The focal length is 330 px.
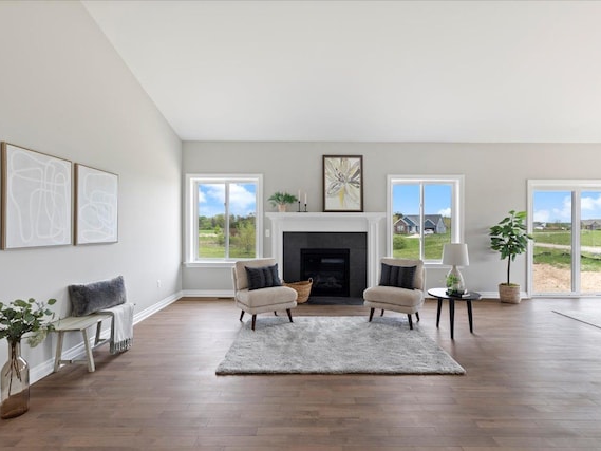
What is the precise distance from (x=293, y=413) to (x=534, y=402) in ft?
5.93

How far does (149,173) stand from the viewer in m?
4.83

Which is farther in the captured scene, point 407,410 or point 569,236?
point 569,236

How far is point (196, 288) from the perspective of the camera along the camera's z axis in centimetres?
601

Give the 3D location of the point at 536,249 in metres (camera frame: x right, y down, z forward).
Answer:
(4.33, 0.44, 5.87)

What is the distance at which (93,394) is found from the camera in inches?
103

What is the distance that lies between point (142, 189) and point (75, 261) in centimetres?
157

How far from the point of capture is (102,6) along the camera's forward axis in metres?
3.51

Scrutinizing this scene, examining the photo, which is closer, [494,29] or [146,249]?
[494,29]

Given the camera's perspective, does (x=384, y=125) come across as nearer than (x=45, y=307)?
No

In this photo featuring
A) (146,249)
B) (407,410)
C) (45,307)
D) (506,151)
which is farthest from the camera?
(506,151)

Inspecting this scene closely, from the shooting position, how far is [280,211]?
5.71 metres

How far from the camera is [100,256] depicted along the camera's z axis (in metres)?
3.73

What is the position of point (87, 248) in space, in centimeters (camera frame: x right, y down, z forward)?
(-226, 25, 351)

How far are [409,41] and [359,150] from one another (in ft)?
7.31

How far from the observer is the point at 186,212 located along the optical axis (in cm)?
602

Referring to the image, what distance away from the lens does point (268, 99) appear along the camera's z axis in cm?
488

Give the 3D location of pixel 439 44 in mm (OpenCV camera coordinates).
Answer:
(1663, -2151, 3832)

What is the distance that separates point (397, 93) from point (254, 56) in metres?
2.09

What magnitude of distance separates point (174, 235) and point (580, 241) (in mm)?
7326

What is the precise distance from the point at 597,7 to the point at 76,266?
19.8 ft

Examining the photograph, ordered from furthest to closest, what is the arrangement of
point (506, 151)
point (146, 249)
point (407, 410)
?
point (506, 151) > point (146, 249) > point (407, 410)

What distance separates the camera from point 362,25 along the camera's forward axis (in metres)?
3.64
